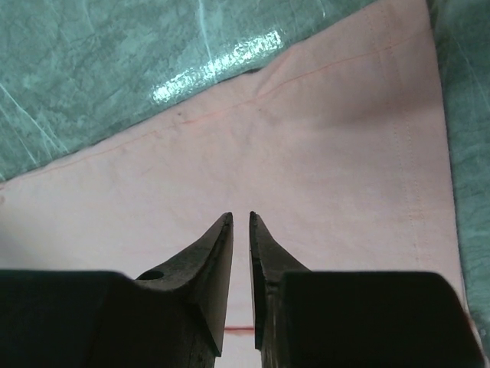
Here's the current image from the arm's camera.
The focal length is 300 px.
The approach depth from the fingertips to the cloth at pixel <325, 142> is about 5.5 cm.
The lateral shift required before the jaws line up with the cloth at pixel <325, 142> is 5.0 cm right.
